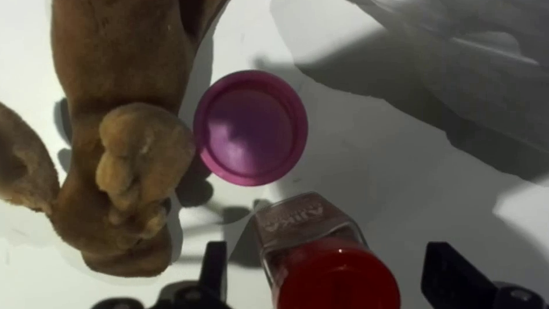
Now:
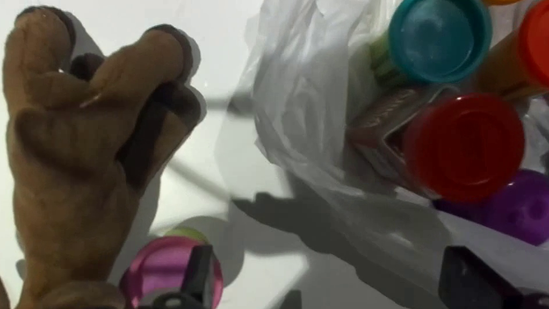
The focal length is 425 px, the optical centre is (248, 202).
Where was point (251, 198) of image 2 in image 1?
[317, 56]
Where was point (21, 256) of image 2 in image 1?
[63, 147]
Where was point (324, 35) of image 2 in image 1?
out of view
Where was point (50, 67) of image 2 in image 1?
out of view
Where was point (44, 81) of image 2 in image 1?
out of view
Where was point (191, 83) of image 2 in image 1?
out of view
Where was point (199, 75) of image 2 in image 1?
out of view
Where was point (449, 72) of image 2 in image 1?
out of view
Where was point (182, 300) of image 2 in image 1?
on the gripper
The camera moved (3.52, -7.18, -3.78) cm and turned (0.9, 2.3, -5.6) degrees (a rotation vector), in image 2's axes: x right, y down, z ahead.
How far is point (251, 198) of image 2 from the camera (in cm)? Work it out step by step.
In image 1: (317, 56)
Lens distortion: small
With the camera's turn undone = (317, 56) rotated by (-0.9, -2.3, 5.6) degrees = (313, 71)
Disparity in y = 71 - 198 = -127 px
Pixels from centre = 71 - 202 = -131 px
Depth = (focal length * move down - pixels from centre * move ahead) / disparity = (425 * (-7.18) - (-131) * (-3.78)) / (-127) = (-3051.5 - 495.18) / (-127) = -3546.68 / (-127) = 27.9 cm
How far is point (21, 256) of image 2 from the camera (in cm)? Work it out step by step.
In image 1: (63, 147)
Lens distortion: small
With the camera's turn undone = (63, 147) rotated by (-0.9, -2.3, 5.6) degrees = (49, 134)
Disparity in y = 134 - 256 = -122 px
Pixels from centre = 134 - 202 = -68 px
Depth = (focal length * move down - pixels from centre * move ahead) / disparity = (425 * (-7.18) - (-68) * (-3.78)) / (-122) = (-3051.5 - 257.04) / (-122) = -3308.54 / (-122) = 27.1 cm
